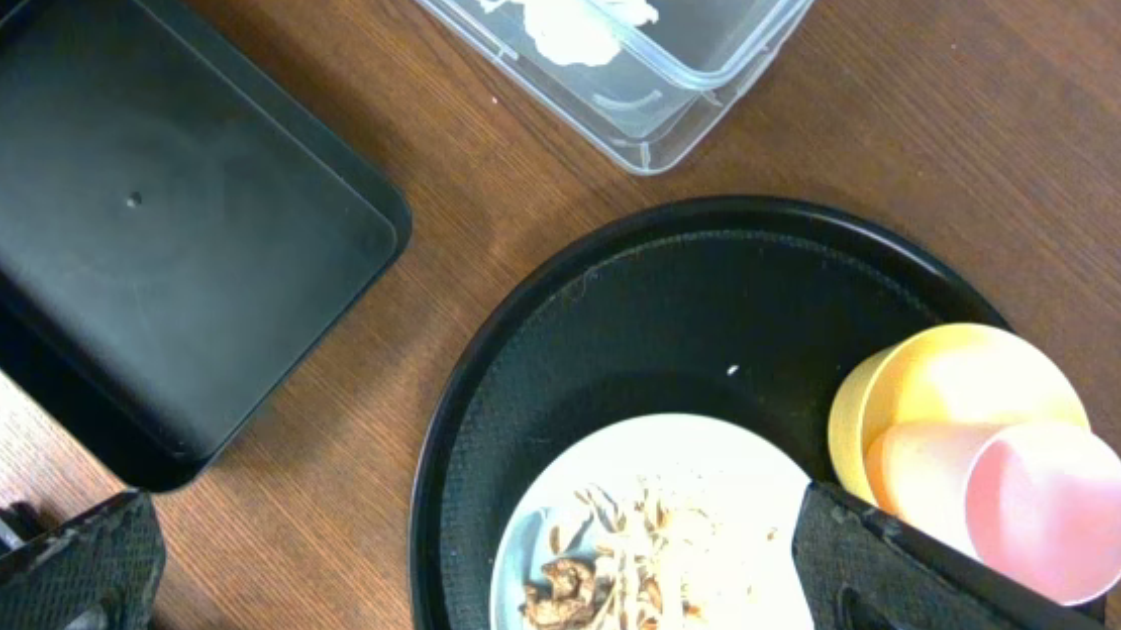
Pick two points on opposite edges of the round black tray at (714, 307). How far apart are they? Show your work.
Physical size ≈ 31.2 cm
Edge pixels: (412, 506), (924, 251)
Apparent size = √((924 - 412)² + (506 - 251)²) = 572 px
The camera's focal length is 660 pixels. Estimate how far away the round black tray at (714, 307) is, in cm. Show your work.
Depth = focal length × physical size / apparent size = 660 × 31.2 / 572 = 36.0 cm
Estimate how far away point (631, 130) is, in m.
0.37
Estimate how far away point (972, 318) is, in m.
0.36
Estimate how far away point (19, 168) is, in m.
0.35
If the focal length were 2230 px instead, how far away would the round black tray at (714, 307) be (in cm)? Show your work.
Depth = focal length × physical size / apparent size = 2230 × 31.2 / 572 = 121.6 cm
